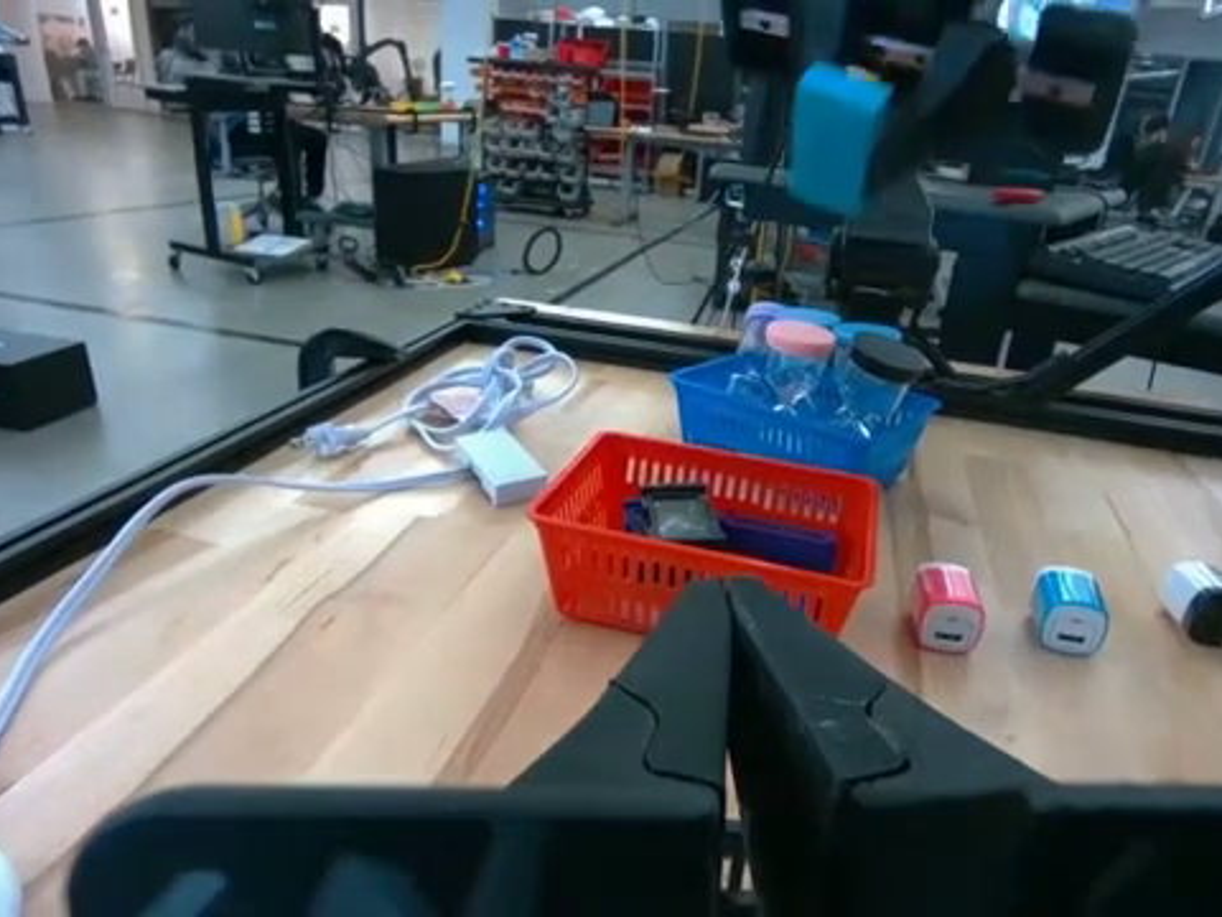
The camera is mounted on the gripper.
From this photo, how wide is the blue block seen at column 841, row 103? Report lengths in millimeters. A rough figure will do.
34

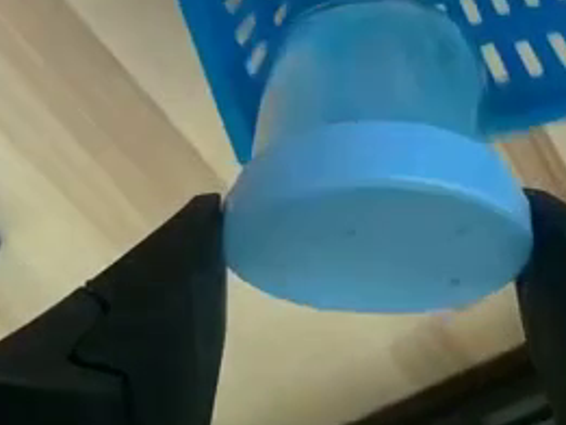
From this photo, how wide is the blue round-capped plastic spool seen at column 376, row 207? Report lengths in millimeters. A rough figure will do.
39

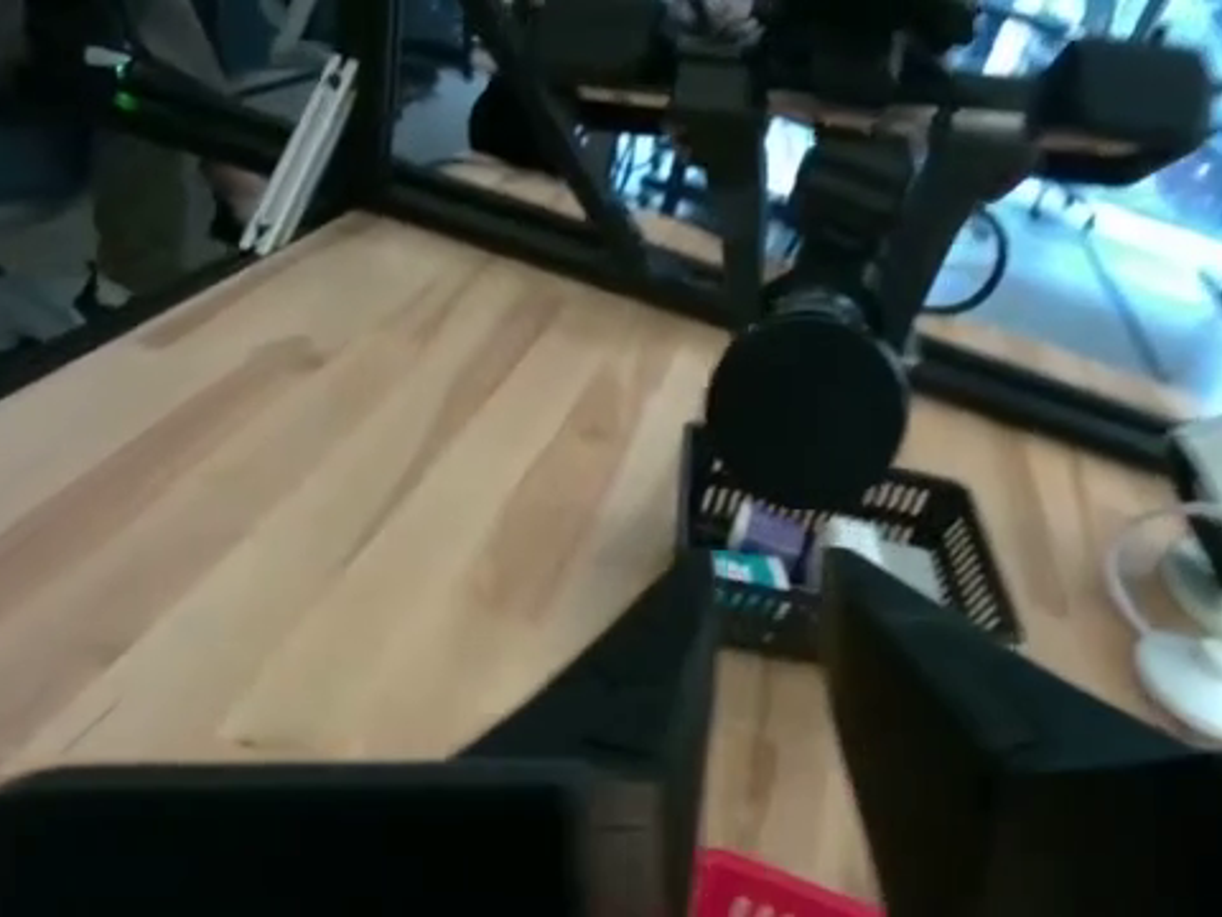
From this photo, how wide is the black round disc seen at column 805, row 390? Report lengths in millimeters. A rough figure will do.
45

